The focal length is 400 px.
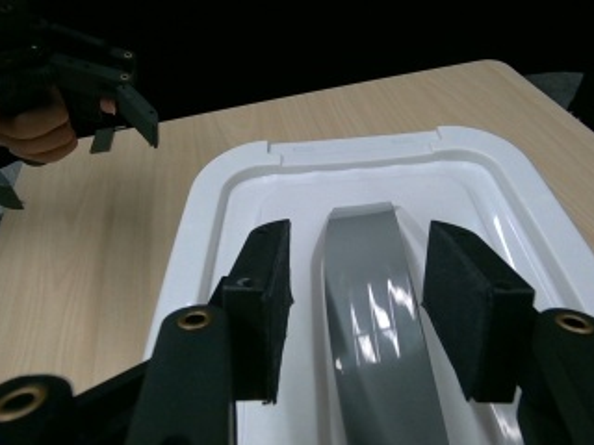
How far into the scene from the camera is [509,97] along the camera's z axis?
0.467 metres

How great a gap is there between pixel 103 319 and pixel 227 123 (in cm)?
26.3

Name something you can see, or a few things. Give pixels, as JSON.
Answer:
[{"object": "lid handle", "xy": [375, 306]}]

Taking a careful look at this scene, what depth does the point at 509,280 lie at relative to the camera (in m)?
0.071

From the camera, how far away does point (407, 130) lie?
44.0 cm

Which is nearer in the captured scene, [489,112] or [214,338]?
[214,338]

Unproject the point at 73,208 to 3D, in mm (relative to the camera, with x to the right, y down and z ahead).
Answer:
(-217, -14, 403)

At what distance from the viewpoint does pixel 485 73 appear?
509 mm

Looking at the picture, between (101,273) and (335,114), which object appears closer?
(101,273)

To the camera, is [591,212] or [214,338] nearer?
[214,338]

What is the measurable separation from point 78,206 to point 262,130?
0.671 feet

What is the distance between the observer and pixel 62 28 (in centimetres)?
27.7

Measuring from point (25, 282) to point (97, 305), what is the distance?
7.5 centimetres

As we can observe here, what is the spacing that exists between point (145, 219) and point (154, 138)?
0.125m

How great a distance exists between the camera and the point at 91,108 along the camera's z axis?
0.281m

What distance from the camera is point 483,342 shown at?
0.235 feet

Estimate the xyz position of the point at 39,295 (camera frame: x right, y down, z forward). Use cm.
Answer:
(-20.7, 5.9, 33.4)

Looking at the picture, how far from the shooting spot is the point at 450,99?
1.555 feet
